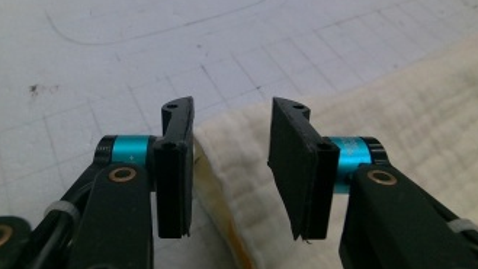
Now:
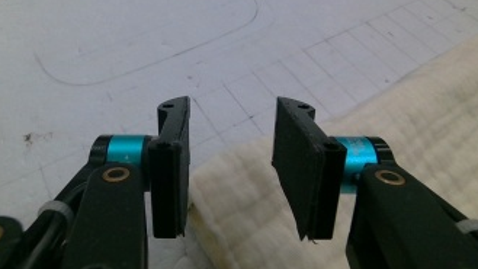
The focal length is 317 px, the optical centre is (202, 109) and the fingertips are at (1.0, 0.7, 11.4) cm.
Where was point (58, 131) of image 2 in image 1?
[64, 85]
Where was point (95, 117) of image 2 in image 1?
[102, 74]
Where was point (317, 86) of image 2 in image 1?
[325, 64]
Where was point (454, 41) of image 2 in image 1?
[464, 34]
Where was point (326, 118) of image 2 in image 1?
[332, 93]
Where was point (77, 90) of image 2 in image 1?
[86, 49]
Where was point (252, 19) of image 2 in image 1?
out of view
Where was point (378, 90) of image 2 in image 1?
[386, 73]
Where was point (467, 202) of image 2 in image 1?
[471, 181]
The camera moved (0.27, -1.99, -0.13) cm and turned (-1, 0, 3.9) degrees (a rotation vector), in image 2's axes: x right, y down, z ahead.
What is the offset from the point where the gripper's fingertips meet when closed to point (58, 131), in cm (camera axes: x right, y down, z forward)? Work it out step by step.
In image 1: (64, 85)
Lens distortion: small
Corrected for the turn = (64, 85) rotated by (1, 0, -3.9) degrees = (62, 89)
Disparity in y = 89 - 131 = -42 px
Pixels from centre = 89 - 109 = -20 px
Depth = (focal length * move down - pixels from centre * move ahead) / disparity = (317 * (-1.99) - (-20) * (-0.13)) / (-42) = (-630.83 - 2.6) / (-42) = -633.43 / (-42) = 15.1 cm
Right of the camera = (x - centre x) * depth / focal length = (58 - 202) * 15.1 / 317 = -6.9 cm
Down from the camera = (y - centre y) * depth / focal length = (131 - 109) * 15.1 / 317 = 1.0 cm
From the fingertips = (right, down, depth) - fingertips = (-6.9, 1.0, 15.1) - (1.0, 0.7, 11.4) = (-7.9, 0.3, 3.7) cm
Between the fingers? no
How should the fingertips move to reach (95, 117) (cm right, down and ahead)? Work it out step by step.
In image 1: (102, 74)
Lens distortion: small
Corrected for the turn = (102, 74) rotated by (1, 0, -3.9) degrees = (99, 75)
Disparity in y = 75 - 117 = -42 px
Pixels from centre = 75 - 109 = -34 px
Depth = (focal length * move down - pixels from centre * move ahead) / disparity = (317 * (-1.99) - (-34) * (-0.13)) / (-42) = (-630.83 - 4.42) / (-42) = -635.25 / (-42) = 15.1 cm
Right of the camera = (x - centre x) * depth / focal length = (95 - 202) * 15.1 / 317 = -5.1 cm
Down from the camera = (y - centre y) * depth / focal length = (117 - 109) * 15.1 / 317 = 0.4 cm
From the fingertips = (right, down, depth) - fingertips = (-5.1, 0.4, 15.1) - (1.0, 0.7, 11.4) = (-6.1, -0.3, 3.7) cm
Between the fingers? no
